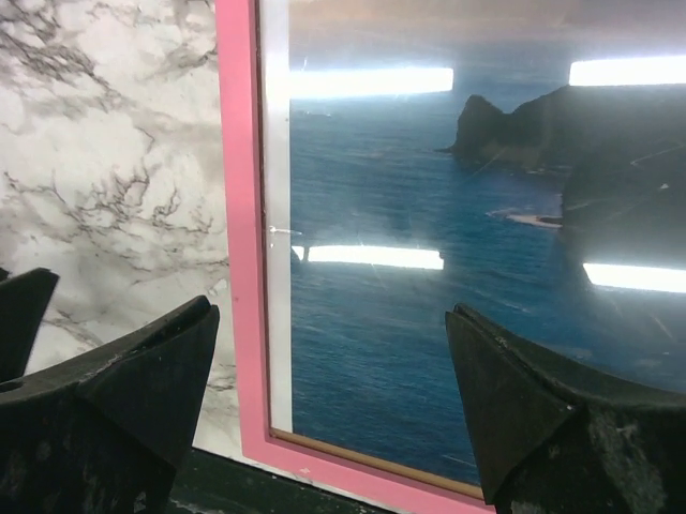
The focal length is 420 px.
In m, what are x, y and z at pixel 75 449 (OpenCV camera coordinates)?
(-0.048, 0.034, 0.074)

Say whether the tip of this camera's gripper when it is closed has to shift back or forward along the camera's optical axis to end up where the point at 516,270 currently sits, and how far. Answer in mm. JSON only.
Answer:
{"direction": "forward", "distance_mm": 58}

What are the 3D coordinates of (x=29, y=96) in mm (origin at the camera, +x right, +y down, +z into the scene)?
(-230, -118, 301)

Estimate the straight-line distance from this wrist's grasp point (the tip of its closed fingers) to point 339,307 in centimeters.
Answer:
10.0

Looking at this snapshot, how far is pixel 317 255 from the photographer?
24.3 cm

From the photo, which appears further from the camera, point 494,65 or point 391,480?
point 391,480

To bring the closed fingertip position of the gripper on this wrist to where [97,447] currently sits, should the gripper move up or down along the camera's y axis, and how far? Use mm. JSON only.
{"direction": "down", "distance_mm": 17}

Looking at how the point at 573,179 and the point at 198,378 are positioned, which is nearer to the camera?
the point at 198,378

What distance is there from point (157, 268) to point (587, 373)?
11.45 inches

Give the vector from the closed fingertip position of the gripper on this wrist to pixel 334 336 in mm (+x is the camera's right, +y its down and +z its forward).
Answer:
(-1, 27, 106)

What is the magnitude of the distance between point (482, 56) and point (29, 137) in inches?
12.82

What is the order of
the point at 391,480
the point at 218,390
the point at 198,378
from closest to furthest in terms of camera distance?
the point at 198,378, the point at 391,480, the point at 218,390

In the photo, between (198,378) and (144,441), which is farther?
(198,378)

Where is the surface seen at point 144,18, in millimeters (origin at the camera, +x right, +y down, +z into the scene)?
(-122, -146, 250)

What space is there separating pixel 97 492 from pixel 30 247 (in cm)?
35.2

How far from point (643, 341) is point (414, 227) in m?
0.12

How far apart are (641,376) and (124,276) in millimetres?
338

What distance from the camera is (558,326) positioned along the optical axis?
20.8 centimetres

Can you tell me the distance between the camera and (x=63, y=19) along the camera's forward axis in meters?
0.27

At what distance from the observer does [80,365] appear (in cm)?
9.1

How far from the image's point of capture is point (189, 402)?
12.4 centimetres

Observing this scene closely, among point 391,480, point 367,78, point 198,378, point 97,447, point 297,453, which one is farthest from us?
point 297,453

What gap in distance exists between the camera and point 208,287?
11.57 inches

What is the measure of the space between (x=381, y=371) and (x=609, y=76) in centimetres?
18.5

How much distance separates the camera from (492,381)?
4.01 inches

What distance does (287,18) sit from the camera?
8.24 inches

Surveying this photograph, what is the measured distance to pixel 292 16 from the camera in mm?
208
